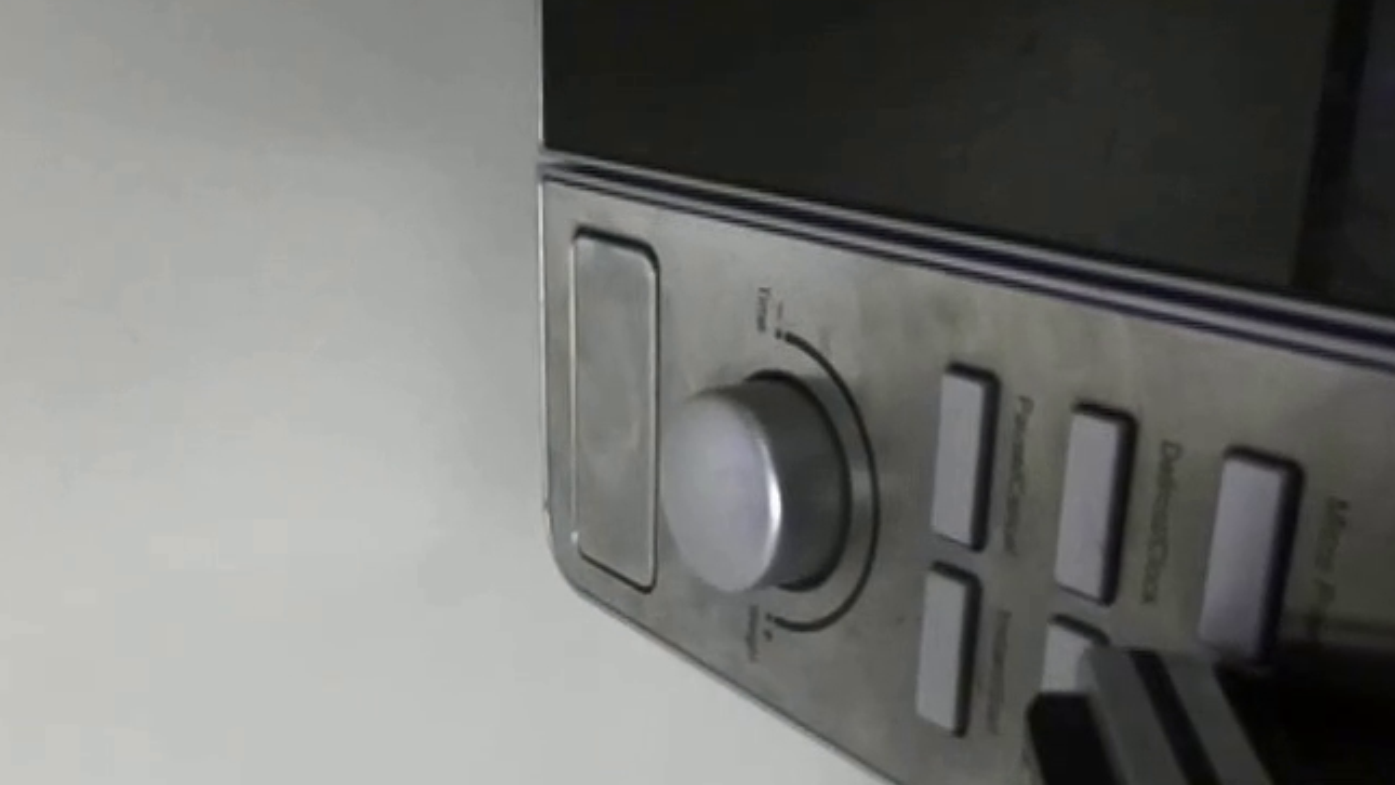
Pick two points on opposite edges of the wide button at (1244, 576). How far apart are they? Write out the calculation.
True size ~ 2.2 cm
Edges: (1232, 654), (1263, 457)
Apparent size = sqrt((1263 - 1232)**2 + (654 - 457)**2) = 199 px
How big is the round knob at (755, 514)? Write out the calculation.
True size ~ 3.0 cm
Edges: (755, 379), (755, 589)
Apparent size = 589 - 379 = 210 px
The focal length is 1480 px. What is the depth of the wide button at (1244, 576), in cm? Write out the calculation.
Depth = focal length * true size / apparent size = 1480 * 2.2 / 199 = 16.4 cm
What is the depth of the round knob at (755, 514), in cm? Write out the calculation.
Depth = focal length * true size / apparent size = 1480 * 3.0 / 210 = 21.1 cm
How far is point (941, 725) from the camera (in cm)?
20.3
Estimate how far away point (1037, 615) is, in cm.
18.6
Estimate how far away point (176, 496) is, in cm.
25.1
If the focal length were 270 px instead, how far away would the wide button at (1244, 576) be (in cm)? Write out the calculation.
Depth = focal length * true size / apparent size = 270 * 2.2 / 199 = 3.0 cm
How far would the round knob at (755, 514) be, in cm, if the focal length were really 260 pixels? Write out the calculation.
Depth = focal length * true size / apparent size = 260 * 3.0 / 210 = 3.7 cm
